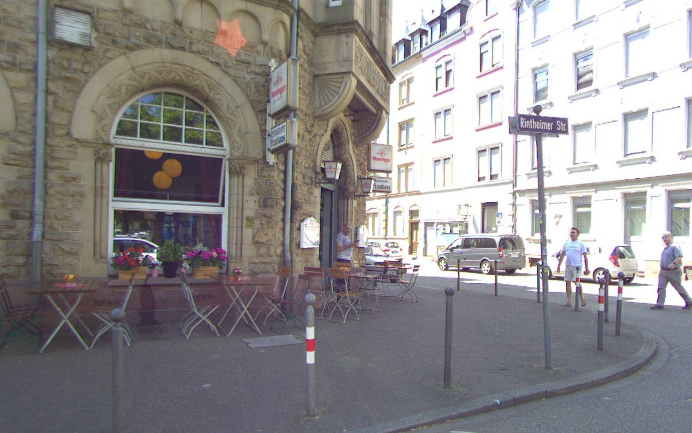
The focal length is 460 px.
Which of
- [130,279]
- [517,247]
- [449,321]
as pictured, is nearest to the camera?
[130,279]

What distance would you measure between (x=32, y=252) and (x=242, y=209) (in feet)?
9.78

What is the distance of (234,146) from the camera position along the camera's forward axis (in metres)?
7.78

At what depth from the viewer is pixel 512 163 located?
89.6 feet

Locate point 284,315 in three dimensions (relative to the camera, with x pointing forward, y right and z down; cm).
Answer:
(792, -107, 164)

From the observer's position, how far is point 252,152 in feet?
25.9

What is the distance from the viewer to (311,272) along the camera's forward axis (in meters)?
8.06

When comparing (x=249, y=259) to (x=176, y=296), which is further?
(x=249, y=259)

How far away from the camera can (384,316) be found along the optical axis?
818 centimetres

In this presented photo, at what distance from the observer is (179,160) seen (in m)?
12.4

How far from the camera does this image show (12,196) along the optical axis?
6.26 metres

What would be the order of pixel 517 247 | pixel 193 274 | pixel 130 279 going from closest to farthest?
pixel 130 279
pixel 193 274
pixel 517 247

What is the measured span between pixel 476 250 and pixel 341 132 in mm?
14066

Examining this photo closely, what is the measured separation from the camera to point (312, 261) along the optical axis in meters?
9.44

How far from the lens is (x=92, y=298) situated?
21.8 feet

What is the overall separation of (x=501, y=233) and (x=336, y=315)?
53.1 ft

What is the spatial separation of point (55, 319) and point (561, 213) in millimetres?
23686

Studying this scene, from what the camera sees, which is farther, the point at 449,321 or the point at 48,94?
the point at 449,321

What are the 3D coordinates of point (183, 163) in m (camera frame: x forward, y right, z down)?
(12.32, -4.30, -1.33)

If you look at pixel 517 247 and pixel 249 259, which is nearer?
pixel 249 259

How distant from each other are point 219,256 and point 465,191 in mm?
24972

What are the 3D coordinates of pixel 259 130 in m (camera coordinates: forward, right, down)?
(7.97, -1.47, -1.41)

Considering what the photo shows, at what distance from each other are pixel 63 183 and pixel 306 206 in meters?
4.03
